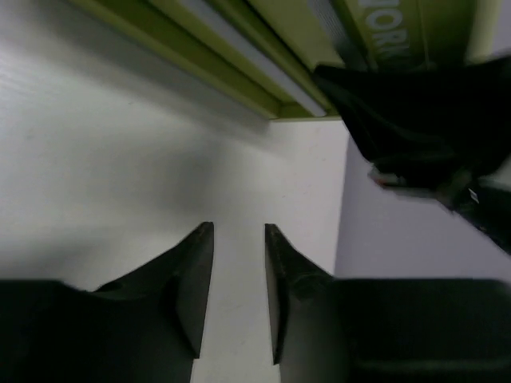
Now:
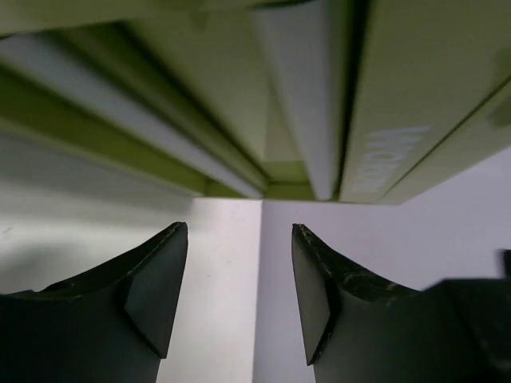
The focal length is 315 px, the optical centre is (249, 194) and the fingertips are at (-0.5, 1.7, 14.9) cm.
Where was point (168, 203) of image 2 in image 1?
[246, 119]
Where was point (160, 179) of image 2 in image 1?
[235, 92]
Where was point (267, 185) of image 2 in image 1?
[327, 101]
